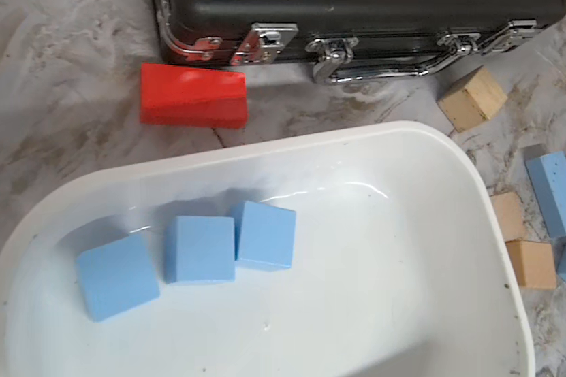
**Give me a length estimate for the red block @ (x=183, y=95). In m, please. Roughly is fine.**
Around 0.06 meters

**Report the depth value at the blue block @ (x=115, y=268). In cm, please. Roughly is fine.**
Around 21 centimeters

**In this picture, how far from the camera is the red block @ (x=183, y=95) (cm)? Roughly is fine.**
Around 25 centimeters

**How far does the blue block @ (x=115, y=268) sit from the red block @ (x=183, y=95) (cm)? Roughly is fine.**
Around 10 centimeters

